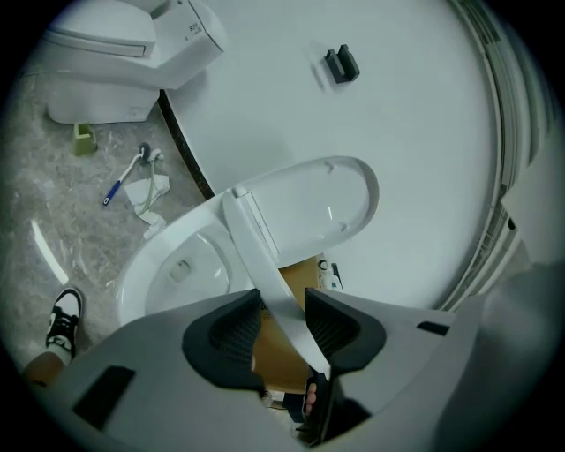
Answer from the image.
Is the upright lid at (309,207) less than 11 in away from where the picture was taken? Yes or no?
No.
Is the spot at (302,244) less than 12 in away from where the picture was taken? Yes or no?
No.
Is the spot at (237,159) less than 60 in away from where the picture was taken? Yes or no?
Yes.
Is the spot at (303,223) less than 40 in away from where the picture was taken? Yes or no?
Yes.
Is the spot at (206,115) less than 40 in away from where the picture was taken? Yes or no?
Yes.
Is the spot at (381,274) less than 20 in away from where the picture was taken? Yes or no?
No.
